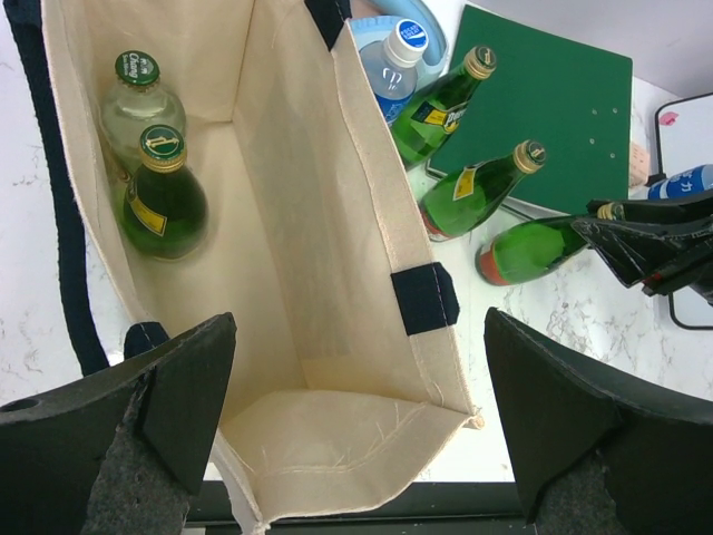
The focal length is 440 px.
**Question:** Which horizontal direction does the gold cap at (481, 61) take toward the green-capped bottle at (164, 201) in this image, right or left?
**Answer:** Left.

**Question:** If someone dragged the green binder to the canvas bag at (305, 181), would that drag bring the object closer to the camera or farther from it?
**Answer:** Closer.

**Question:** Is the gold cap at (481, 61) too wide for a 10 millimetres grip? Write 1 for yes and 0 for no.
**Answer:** 1

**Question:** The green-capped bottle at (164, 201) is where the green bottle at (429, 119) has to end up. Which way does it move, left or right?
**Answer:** Left.

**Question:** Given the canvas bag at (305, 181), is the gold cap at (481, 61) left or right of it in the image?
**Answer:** Right.

